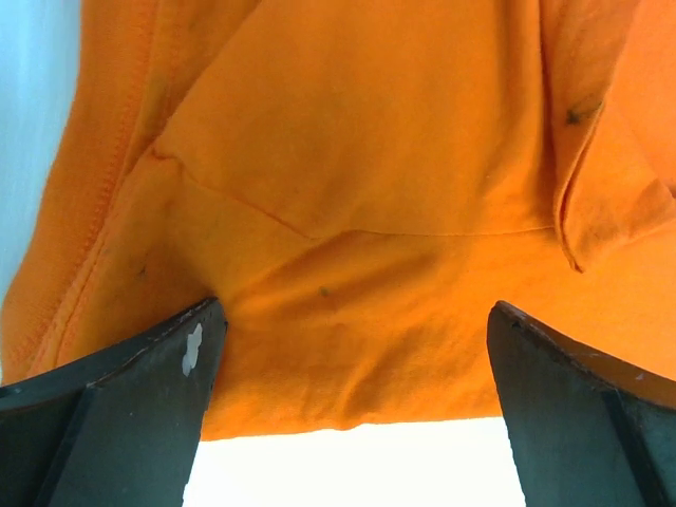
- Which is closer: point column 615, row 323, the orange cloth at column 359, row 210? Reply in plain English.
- The orange cloth at column 359, row 210.
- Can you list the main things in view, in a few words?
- Orange fabric, two dark gripper fingers, pale surface
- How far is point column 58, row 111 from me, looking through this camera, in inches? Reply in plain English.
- 5 in.
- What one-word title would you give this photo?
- Fabric
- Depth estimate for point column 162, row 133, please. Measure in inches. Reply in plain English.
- Point column 162, row 133 sits about 5 in away.
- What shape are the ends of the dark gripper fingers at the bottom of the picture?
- They look like flat, angular wedges that narrow toward their upper corners.
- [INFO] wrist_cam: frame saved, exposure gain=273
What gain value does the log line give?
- 273
